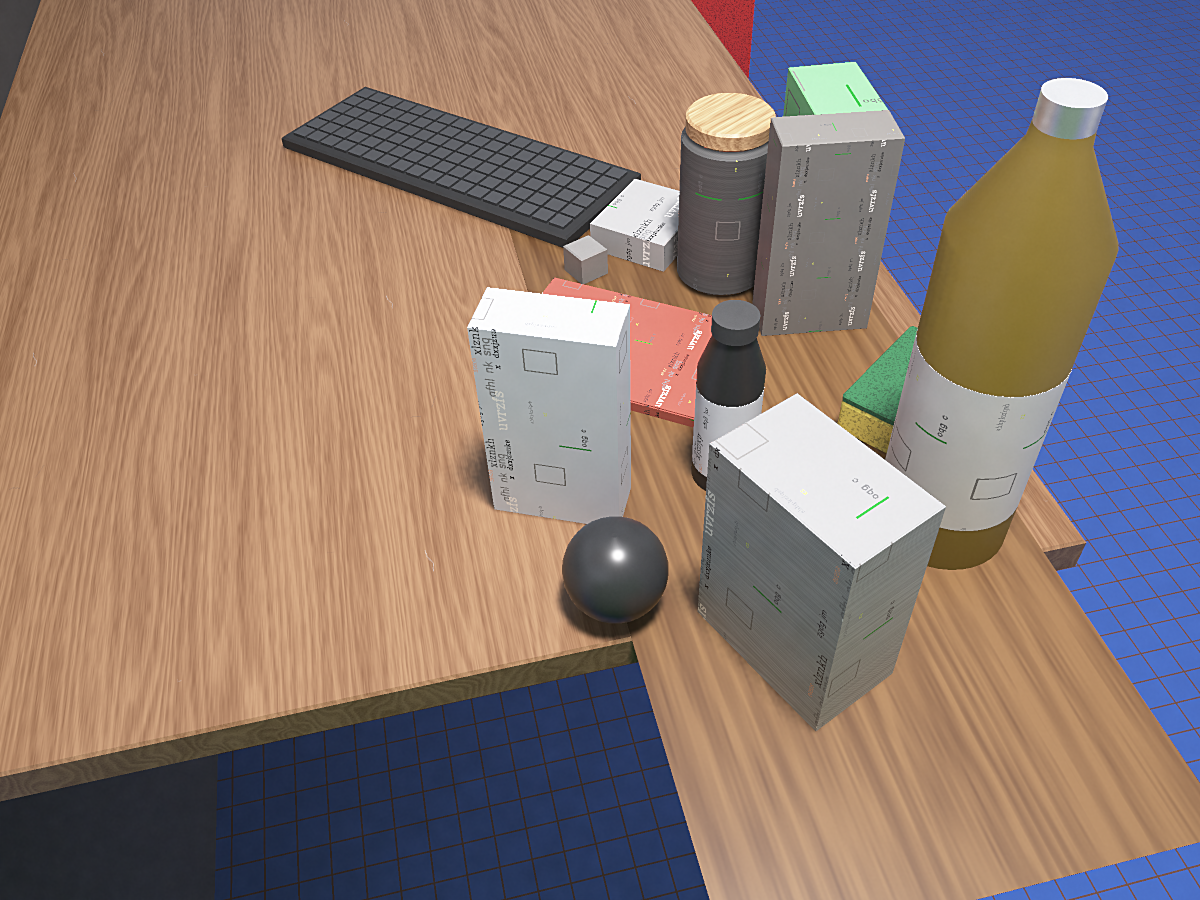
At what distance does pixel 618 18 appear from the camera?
4.245 feet

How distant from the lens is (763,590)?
582 mm

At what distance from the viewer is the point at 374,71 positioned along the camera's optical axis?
121.0 cm

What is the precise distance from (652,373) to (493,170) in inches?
12.94

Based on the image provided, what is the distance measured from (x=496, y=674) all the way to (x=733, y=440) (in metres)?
0.218

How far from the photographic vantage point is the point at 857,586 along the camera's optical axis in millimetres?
512

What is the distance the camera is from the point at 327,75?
3.958 ft

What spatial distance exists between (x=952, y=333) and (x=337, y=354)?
19.69 inches

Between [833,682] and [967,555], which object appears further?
[967,555]

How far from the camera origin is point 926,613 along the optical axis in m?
0.663

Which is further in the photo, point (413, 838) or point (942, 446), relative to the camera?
point (413, 838)

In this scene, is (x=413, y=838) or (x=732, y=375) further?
(x=413, y=838)

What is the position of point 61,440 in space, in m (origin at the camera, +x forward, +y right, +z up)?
(0.794, -0.410, 0.007)

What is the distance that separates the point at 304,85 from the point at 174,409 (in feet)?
1.763

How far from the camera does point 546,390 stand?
638 millimetres

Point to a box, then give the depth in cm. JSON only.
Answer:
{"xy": [812, 556], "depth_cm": 52.3}

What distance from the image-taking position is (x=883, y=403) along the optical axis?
2.456ft

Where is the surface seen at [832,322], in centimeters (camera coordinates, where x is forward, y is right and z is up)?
(85.3, 19.0, 10.4)
